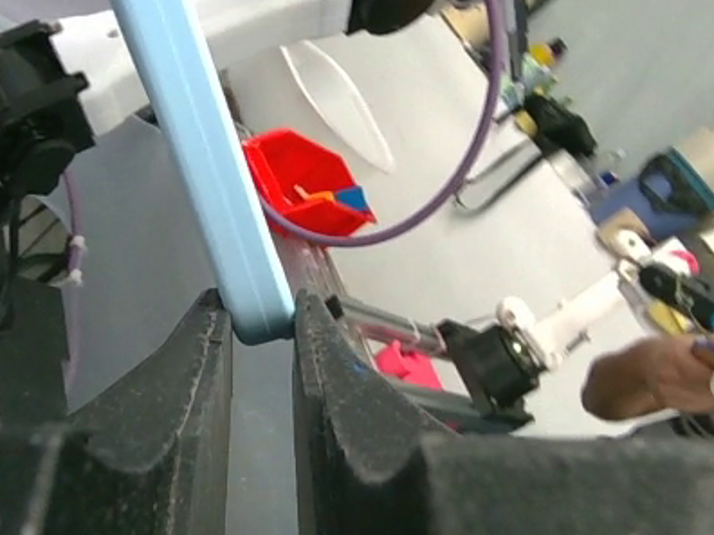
farther target (the phone case at (155, 47), point (514, 305)):
point (514, 305)
measured depth of point (421, 267):
2.499 metres
distance camera to point (123, 308):
0.568 metres
depth to point (494, 175):
2.431 metres
direct distance the phone case at (155, 47)–point (514, 305):
0.996 metres
depth reading for point (274, 90):
1.158 metres
point (543, 170) camera distance:
2.374 metres
measured depth of point (146, 218):
0.668 metres
